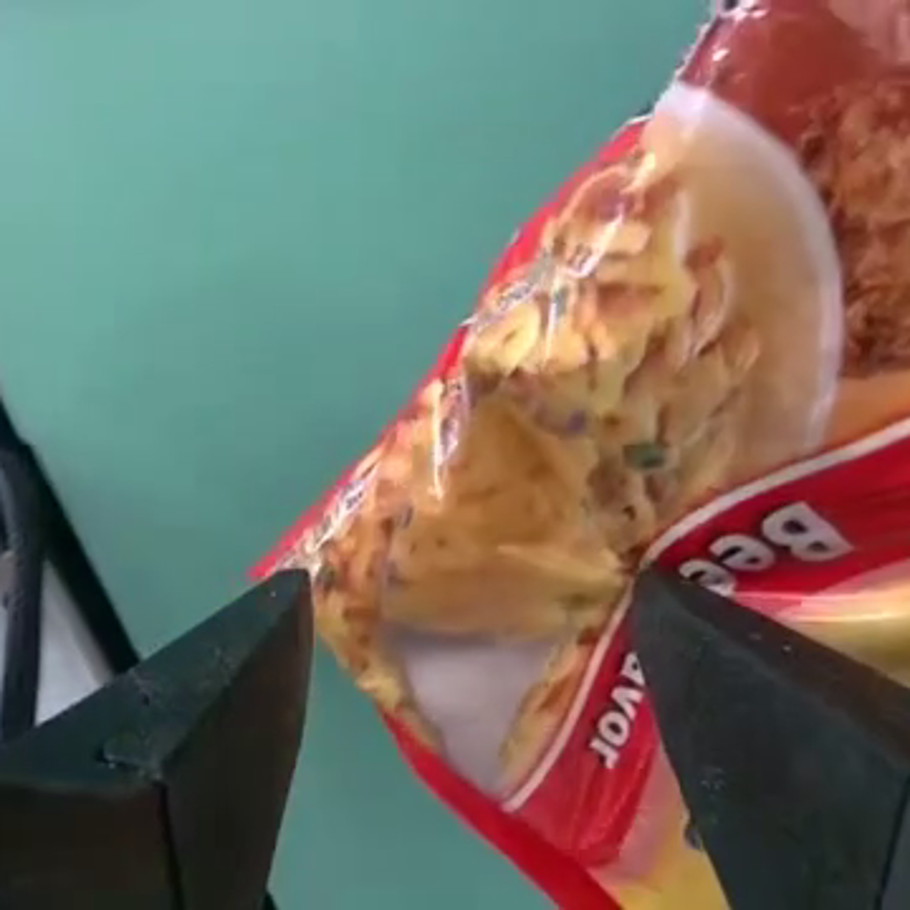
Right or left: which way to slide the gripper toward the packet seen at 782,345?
right
